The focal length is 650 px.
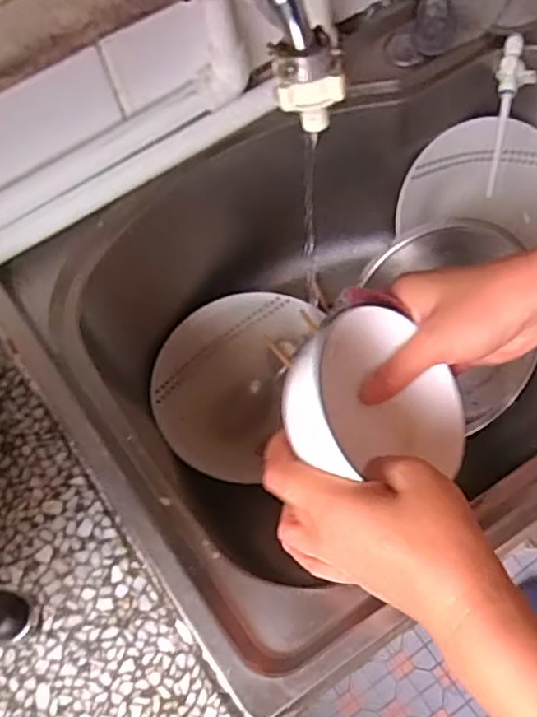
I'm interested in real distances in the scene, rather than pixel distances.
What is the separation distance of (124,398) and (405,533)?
356 millimetres

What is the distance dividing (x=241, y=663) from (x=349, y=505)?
138 millimetres

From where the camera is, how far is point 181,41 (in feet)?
1.739

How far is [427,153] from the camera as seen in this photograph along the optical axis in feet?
2.116

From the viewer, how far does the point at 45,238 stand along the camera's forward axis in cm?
54.0

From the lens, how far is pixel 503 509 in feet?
1.384

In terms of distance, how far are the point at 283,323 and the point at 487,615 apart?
434 mm

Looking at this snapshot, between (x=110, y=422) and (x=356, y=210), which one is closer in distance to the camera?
(x=110, y=422)

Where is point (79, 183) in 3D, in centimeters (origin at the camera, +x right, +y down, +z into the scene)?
(-14.0, -12.6, 54.1)

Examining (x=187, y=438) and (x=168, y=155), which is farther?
(x=187, y=438)

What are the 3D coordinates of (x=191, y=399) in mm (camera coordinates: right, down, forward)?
(-72, 45, 641)

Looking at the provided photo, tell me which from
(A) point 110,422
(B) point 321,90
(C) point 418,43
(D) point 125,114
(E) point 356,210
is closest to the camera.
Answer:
(B) point 321,90

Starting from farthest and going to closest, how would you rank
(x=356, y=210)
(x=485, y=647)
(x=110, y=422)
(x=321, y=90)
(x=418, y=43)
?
(x=356, y=210) > (x=418, y=43) > (x=110, y=422) > (x=321, y=90) > (x=485, y=647)

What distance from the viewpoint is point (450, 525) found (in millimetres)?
305

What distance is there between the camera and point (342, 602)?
40.9cm

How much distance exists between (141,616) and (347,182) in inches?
18.08

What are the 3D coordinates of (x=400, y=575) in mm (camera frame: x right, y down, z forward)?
(67, 110, 310)

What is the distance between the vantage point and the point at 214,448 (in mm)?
617

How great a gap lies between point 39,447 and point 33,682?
157mm

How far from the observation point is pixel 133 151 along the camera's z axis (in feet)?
1.802

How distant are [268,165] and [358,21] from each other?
0.136 metres

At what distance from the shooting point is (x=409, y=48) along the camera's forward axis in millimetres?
593
